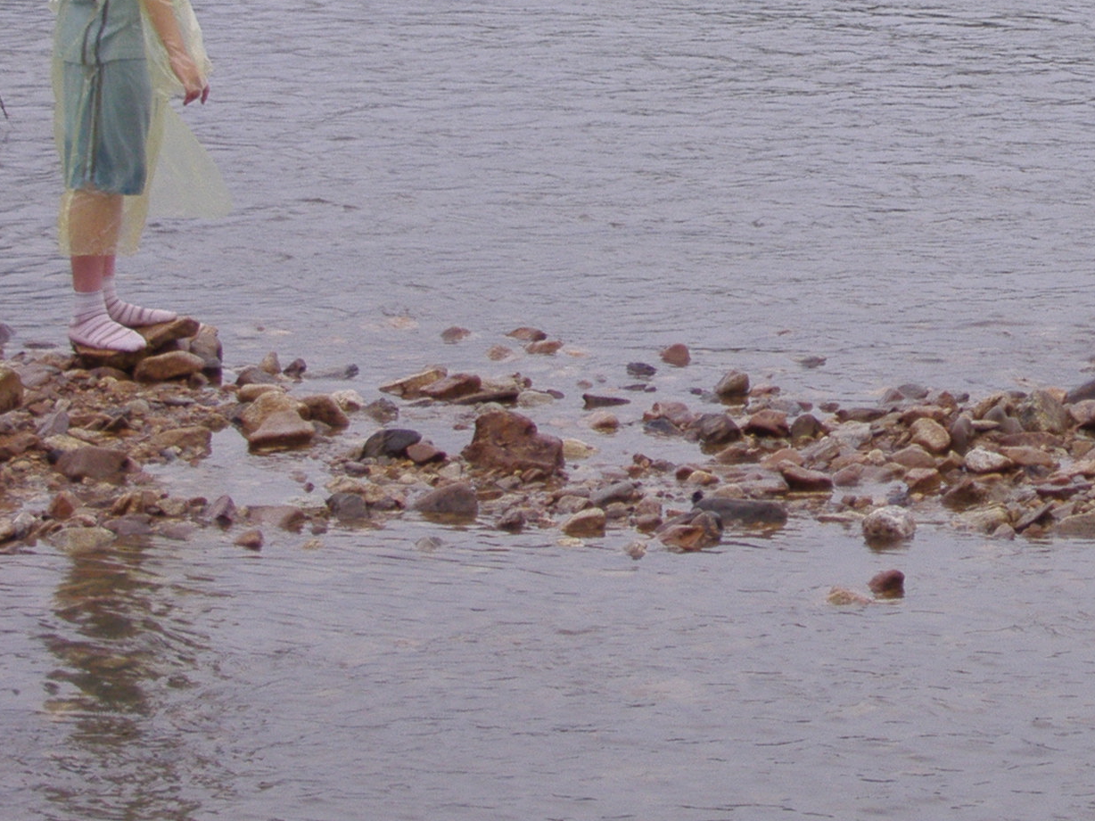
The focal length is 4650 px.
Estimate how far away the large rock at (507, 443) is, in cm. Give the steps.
Edges: (463, 450), (562, 467)
Physical size ≈ 21.3 cm
Size in the image = √((562 − 463)² + (467 − 450)²) = 100 px
Depth = focal length × physical size ÷ size in the image = 4650 × 21.3 ÷ 100 = 990.5 cm
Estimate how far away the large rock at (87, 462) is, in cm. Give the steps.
Edges: (55, 461), (130, 466)
Physical size ≈ 15.5 cm
Size in the image = √((130 − 55)² + (466 − 461)²) = 75 px
Depth = focal length × physical size ÷ size in the image = 4650 × 15.5 ÷ 75 = 961.0 cm
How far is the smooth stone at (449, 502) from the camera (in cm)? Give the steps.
Edges: (411, 504), (479, 504)
Physical size ≈ 13.7 cm
Size in the image = 479 − 411 = 68 px
Depth = focal length × physical size ÷ size in the image = 4650 × 13.7 ÷ 68 = 936.8 cm
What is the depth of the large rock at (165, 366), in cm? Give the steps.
Edges: (133, 368), (206, 363)
Physical size ≈ 17.1 cm
Size in the image = √((206 − 133)² + (368 − 363)²) = 73 px
Depth = focal length × physical size ÷ size in the image = 4650 × 17.1 ÷ 73 = 1089.2 cm
